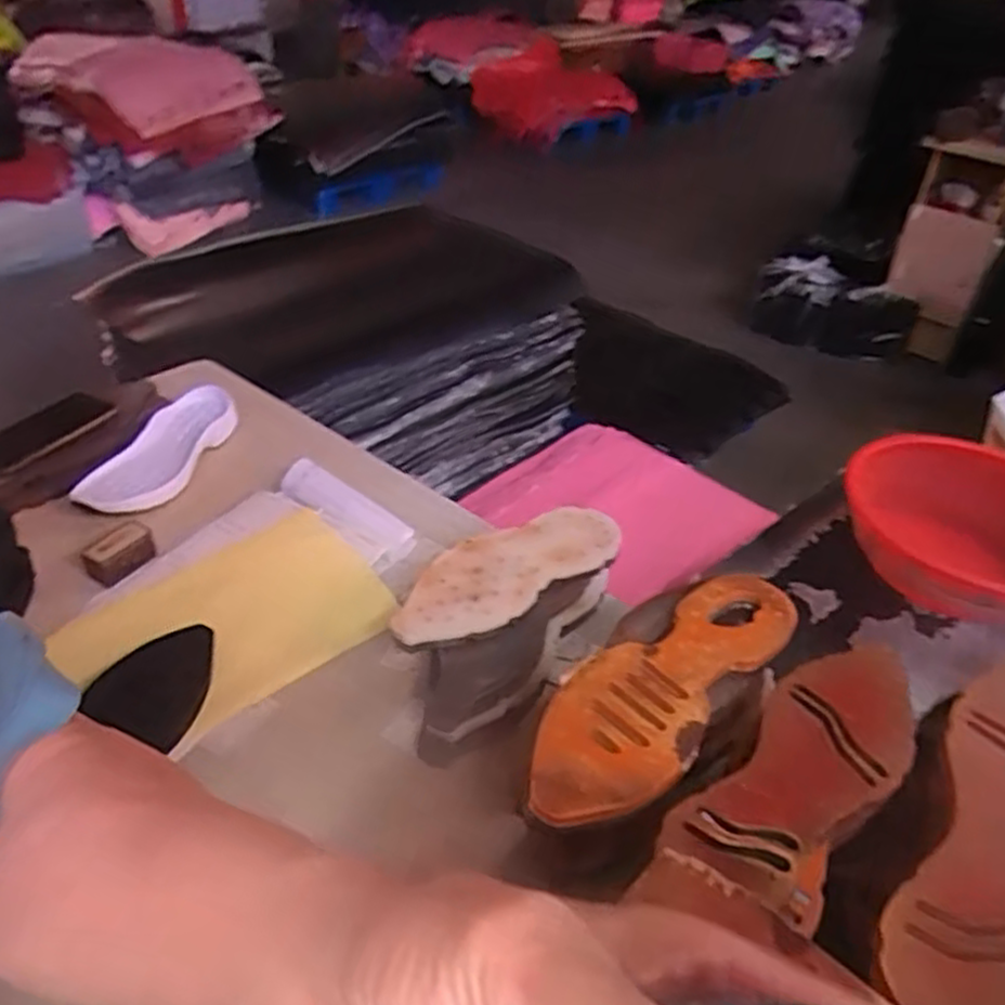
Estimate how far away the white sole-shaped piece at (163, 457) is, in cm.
99.2
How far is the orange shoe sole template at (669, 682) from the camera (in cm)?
60.8
